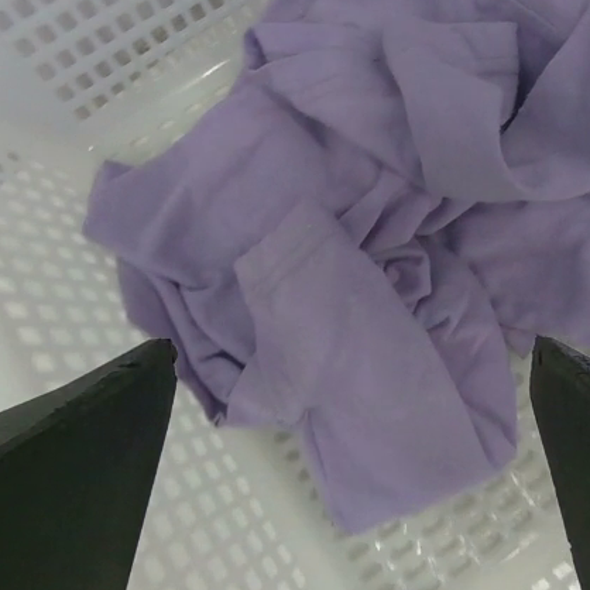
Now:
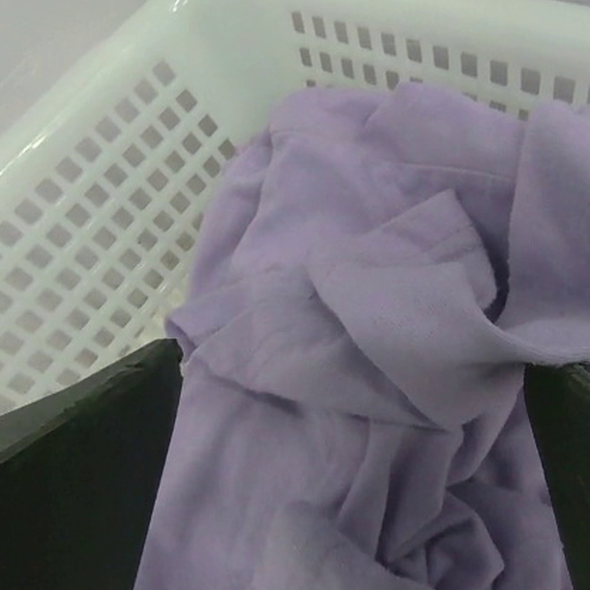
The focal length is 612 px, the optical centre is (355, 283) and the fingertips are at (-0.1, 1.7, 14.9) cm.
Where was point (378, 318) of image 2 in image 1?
[426, 98]
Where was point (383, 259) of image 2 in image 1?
[445, 51]
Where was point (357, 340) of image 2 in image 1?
[408, 112]
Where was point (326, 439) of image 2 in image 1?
[345, 169]
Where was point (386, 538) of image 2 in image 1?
[366, 243]
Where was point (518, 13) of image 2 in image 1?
out of view
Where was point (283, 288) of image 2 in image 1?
[358, 45]
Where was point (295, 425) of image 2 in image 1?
[321, 152]
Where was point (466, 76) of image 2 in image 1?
out of view
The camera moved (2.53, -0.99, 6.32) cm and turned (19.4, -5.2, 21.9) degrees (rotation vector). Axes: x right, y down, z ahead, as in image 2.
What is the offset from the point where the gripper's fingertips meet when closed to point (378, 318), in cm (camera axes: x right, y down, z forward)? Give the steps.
Match in image 1: (426, 98)
Lens distortion: small
Corrected for the turn = (426, 98) rotated by (-19.4, 5.2, -21.9) degrees = (444, 282)
Shift in x = 444 - 378 = 66 px
Pixels from centre = 444 - 355 = 89 px
Depth = (focal length * move right - pixels from centre * move ahead) / shift = (612 * 2.53 - 89 * 6.32) / 66 = (1548.36 - 562.48) / 66 = 985.88 / 66 = 14.9 cm
Right of the camera = (x - centre x) * depth / focal length = (378 - 355) * 14.9 / 612 = 0.6 cm
Down from the camera = (y - centre y) * depth / focal length = (318 - 283) * 14.9 / 612 = 0.9 cm
Offset = (right, down, depth) - fingertips = (0.6, 0.9, 14.9) - (-0.1, 1.7, 14.9) = (0.7, -0.8, 0.0) cm
Is that point where the fingertips would close? maybe
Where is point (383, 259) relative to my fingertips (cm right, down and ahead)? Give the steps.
Match in image 1: (445, 51)
Lens distortion: small
Corrected for the turn = (445, 51) rotated by (-19.4, 5.2, -21.9) degrees = (443, 237)
Shift in x = 443 - 383 = 60 px
Pixels from centre = 443 - 355 = 88 px
Depth = (focal length * move right - pixels from centre * move ahead) / shift = (612 * 2.53 - 88 * 6.32) / 60 = (1548.36 - 556.16) / 60 = 992.2 / 60 = 16.5 cm
Right of the camera = (x - centre x) * depth / focal length = (383 - 355) * 16.5 / 612 = 0.8 cm
Down from the camera = (y - centre y) * depth / focal length = (259 - 283) * 16.5 / 612 = -0.6 cm
Offset = (right, down, depth) - fingertips = (0.8, -0.6, 16.5) - (-0.1, 1.7, 14.9) = (0.9, -2.3, 1.6) cm
Is that point where the fingertips would close? no
